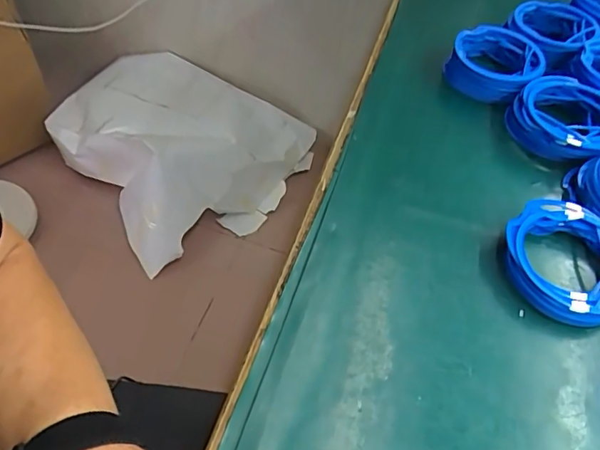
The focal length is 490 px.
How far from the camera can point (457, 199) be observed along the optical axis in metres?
0.434

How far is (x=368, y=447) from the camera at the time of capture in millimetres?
308

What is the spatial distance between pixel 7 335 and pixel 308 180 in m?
1.159

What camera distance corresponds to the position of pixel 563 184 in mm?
458

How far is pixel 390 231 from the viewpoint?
403 millimetres

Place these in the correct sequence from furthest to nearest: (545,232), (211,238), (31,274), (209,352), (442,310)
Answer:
(211,238) > (209,352) > (545,232) > (442,310) > (31,274)

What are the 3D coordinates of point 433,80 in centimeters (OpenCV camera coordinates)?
(14.6, -15.8, 53.9)

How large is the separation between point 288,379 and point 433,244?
164mm

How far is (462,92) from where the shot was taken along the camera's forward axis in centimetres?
53.8

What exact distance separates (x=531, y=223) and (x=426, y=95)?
197 millimetres

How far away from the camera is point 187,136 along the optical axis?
4.012 ft

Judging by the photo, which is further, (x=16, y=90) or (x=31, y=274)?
(x=16, y=90)

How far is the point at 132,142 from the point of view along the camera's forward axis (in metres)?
1.217

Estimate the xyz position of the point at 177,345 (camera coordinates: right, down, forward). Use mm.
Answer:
(-288, 283, 1154)

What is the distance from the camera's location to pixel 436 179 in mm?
448

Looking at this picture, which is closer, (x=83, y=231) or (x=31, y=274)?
(x=31, y=274)

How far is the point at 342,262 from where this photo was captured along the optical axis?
38.0 cm

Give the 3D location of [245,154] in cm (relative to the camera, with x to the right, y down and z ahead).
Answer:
(-14.5, -18.9, 131.4)

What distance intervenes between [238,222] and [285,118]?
1.067ft

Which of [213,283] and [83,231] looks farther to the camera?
[83,231]

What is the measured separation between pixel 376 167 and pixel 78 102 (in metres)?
1.127

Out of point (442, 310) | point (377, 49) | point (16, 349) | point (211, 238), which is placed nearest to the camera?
point (16, 349)

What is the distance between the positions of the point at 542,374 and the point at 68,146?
1259 millimetres
